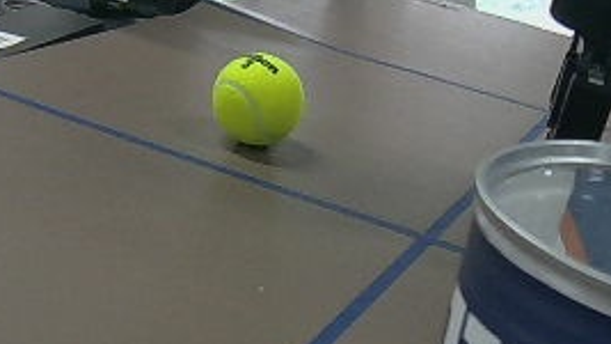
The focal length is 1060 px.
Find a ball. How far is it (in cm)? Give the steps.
Position in the image: (259, 95)
Endpoints: (258, 53), (258, 145)
Apparent size = 145 - 53 = 92 px
True size ≈ 6.6 cm
Distance from the camera = focal length × true size / apparent size = 1060 × 6.6 / 92 = 76.0 cm
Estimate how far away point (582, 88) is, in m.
0.648
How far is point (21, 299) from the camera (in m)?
0.538
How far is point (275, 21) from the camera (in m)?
1.148
